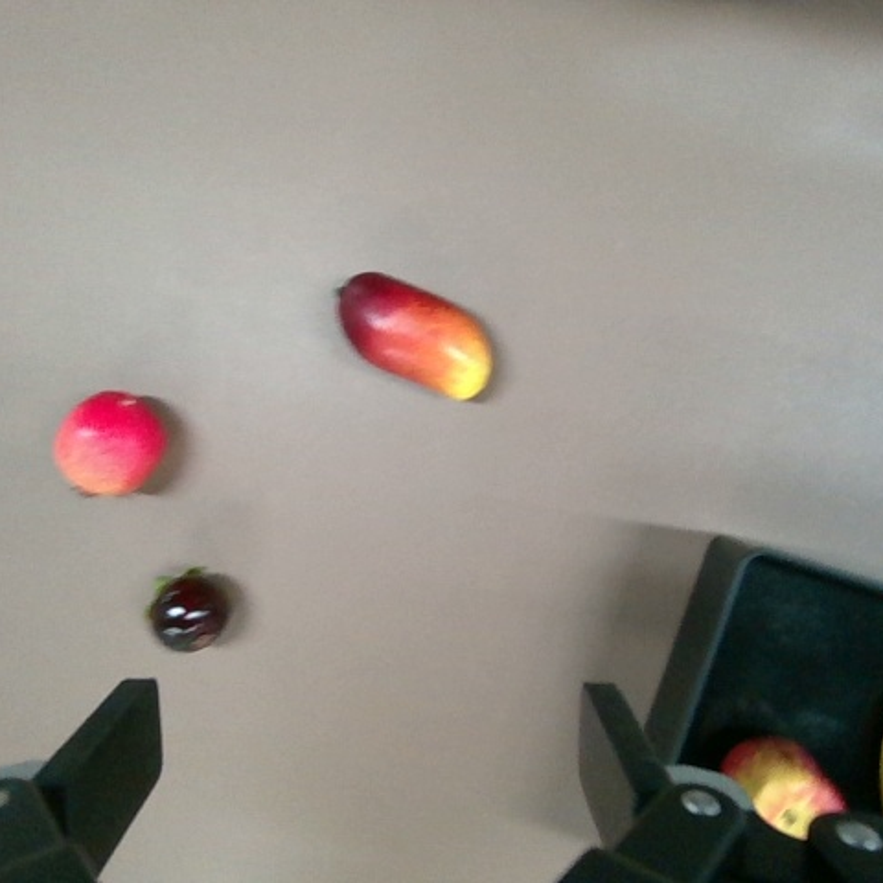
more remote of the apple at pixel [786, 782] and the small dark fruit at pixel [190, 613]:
small dark fruit
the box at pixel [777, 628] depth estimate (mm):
516
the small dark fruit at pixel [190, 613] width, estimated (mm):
58
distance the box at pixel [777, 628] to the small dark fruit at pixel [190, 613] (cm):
43
